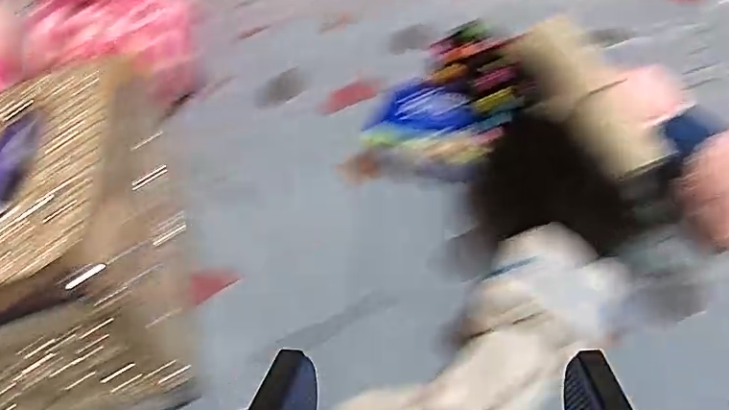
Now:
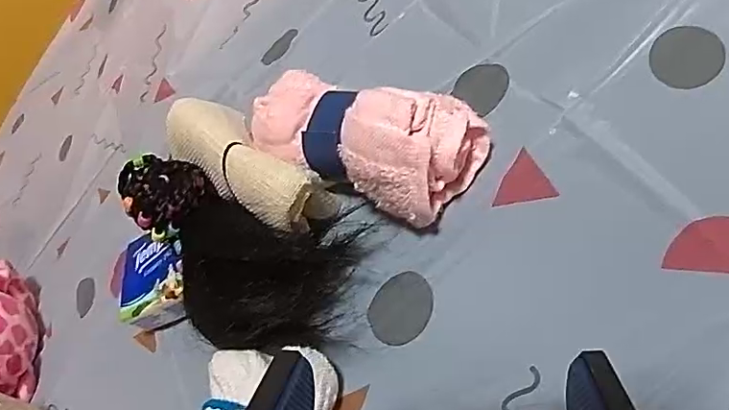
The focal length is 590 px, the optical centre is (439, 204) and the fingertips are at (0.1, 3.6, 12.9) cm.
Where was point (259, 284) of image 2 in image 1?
[580, 206]
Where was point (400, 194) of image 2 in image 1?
[720, 216]
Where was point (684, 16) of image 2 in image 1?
out of view
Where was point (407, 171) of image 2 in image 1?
out of view
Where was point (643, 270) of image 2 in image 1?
out of view
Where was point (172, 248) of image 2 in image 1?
[477, 120]
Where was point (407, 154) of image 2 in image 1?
out of view
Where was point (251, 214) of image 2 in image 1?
[582, 150]
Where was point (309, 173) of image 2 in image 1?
[664, 156]
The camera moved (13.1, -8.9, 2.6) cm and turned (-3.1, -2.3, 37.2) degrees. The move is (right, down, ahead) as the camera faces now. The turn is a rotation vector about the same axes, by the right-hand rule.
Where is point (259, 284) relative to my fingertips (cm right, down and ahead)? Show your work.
Match in image 1: (580, 206)
Lens distortion: small
Without the rotation = (580, 206) rotated by (3.1, 2.3, -37.2) degrees = (566, 82)
Disparity in x = 566 − 259 = 307 px
Pixels from centre = 566 − 439 = 127 px
Depth = (focal length × move right − pixels from centre × move ahead) ÷ disparity = (590 × 13.1 − 127 × 2.6) ÷ 307 = (7729 − 330.2) ÷ 307 = 7398.8 ÷ 307 = 24.1 cm
Right of the camera ≈ -7.6 cm
Down from the camera ≈ 3.4 cm
From the fingertips = (right, down, depth) − fingertips = (-7.6, 3.4, 24.1) − (0.1, 3.6, 12.9) = (-7.7, -0.2, 11.2) cm
Would closing now pinch that exact spot? no
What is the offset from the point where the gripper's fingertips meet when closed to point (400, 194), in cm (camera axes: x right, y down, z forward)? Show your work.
Match in image 1: (720, 216)
Lens distortion: too large to triangulate
Estimated depth ≈ 22.2 cm
Right of the camera = (x − centre x) × depth ÷ focal length = (400 − 439) × 22.2 ÷ 590 = -1.5 cm
Down from the camera = (y − centre y) × depth ÷ focal length = (194 − 204) × 22.2 ÷ 590 = -0.4 cm
From the fingertips = (right, down, depth) − fingertips = (-1.5, -0.4, 22.2) − (0.1, 3.6, 12.9) = (-1.6, -4.0, 9.3) cm
Would closing now pinch that exact spot? no
